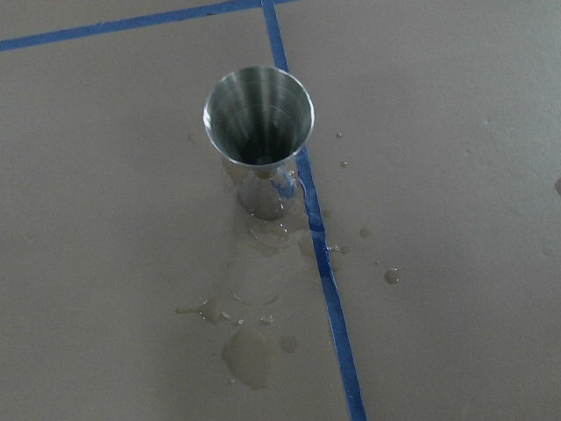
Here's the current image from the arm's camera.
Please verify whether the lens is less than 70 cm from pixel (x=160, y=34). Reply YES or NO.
YES
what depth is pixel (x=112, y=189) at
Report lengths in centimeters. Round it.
The camera is 29 cm from pixel (x=112, y=189).
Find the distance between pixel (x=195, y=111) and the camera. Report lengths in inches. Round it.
Close to 12 in.
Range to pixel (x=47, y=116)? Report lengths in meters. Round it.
Around 0.31 m.
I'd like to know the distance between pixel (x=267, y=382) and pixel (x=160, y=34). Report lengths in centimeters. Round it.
About 27 cm.
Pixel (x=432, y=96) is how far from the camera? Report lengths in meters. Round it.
Looks like 0.31 m.
